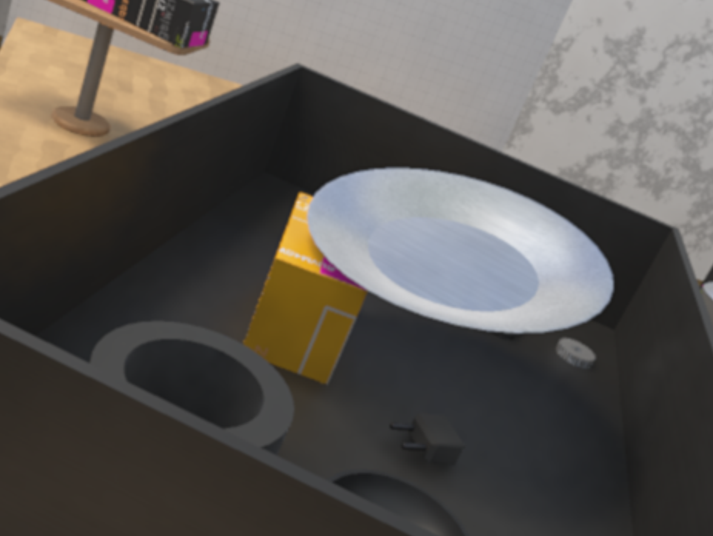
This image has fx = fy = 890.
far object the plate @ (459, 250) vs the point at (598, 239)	the point at (598, 239)
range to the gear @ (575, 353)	79 cm
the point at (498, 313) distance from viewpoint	58 cm
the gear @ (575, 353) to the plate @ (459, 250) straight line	20 cm
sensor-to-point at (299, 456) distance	53 cm
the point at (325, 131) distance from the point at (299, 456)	44 cm
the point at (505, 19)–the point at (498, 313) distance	75 cm
